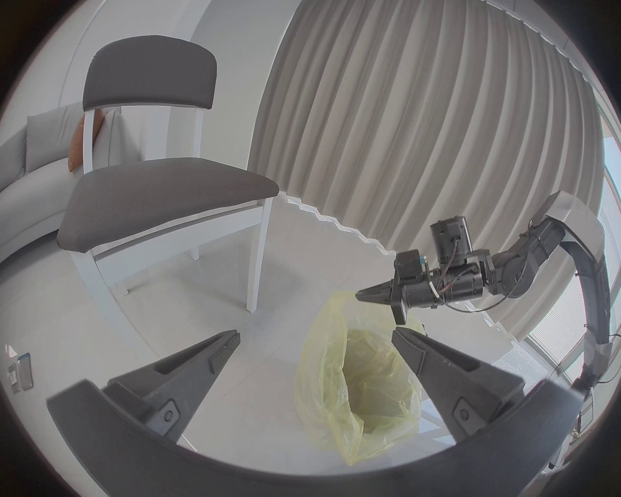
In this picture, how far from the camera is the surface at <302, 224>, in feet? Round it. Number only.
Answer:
4
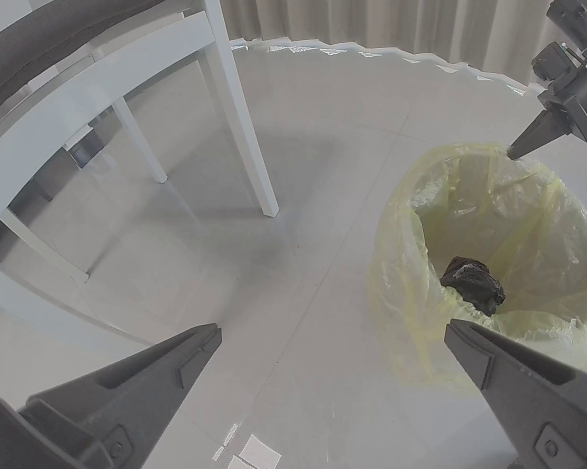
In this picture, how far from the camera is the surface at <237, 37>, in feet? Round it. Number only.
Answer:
5
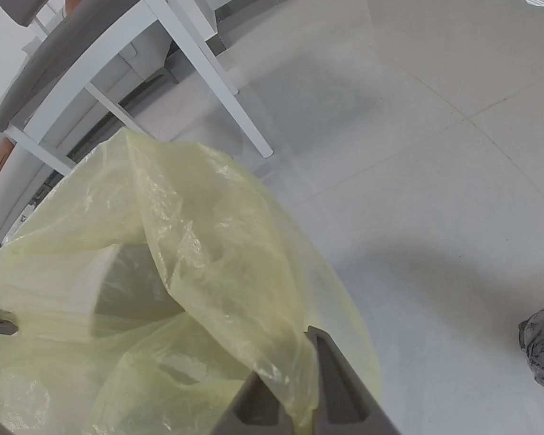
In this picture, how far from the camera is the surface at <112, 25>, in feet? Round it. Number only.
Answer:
1
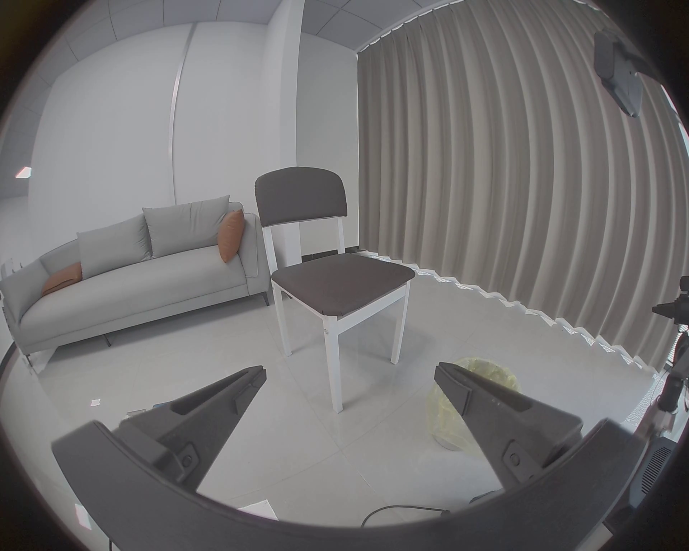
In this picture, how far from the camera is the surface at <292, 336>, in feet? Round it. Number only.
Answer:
3
